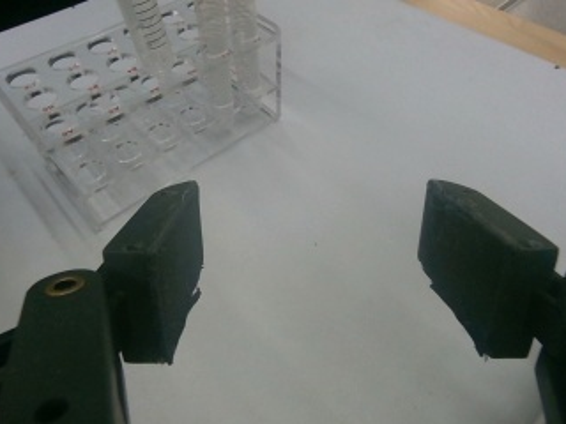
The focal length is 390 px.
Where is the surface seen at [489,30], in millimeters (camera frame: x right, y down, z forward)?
(220, -194, 406)

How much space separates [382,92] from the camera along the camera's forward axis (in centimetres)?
31.4

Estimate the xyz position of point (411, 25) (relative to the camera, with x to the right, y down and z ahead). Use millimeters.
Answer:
(126, -183, 375)

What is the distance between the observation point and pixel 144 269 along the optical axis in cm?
7.1

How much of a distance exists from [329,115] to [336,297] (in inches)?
5.88

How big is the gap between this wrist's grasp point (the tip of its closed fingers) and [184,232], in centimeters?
4.0

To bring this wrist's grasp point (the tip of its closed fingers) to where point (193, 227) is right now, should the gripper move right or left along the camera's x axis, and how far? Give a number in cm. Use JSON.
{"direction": "left", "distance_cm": 3.1}

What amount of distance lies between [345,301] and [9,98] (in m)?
0.207

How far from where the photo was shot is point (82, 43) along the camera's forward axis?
0.232m

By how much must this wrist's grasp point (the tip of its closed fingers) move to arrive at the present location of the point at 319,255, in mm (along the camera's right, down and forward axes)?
(12, 19, 115)

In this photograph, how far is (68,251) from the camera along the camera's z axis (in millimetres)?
227

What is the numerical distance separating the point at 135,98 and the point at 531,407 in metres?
0.252

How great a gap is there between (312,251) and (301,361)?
0.063 m

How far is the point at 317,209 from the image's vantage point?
0.246 m

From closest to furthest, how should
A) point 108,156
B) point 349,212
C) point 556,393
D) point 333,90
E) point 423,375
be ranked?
point 556,393
point 423,375
point 108,156
point 349,212
point 333,90

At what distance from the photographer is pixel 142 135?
0.226m

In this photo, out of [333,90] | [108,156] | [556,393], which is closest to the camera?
[556,393]

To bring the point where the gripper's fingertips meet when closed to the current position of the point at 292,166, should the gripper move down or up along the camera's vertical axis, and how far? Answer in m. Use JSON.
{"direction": "up", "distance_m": 0.038}

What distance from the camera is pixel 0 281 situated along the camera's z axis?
8.50 inches

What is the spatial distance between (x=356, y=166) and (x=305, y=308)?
0.110 meters

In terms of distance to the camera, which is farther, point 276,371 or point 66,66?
point 66,66

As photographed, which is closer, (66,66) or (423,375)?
(423,375)

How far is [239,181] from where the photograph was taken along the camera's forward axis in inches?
10.21

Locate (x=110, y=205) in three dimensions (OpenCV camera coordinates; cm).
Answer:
(-10.9, -0.4, 24.2)

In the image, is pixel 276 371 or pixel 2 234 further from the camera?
pixel 2 234

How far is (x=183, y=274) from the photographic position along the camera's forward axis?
85 millimetres

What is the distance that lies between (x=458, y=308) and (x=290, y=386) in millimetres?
124
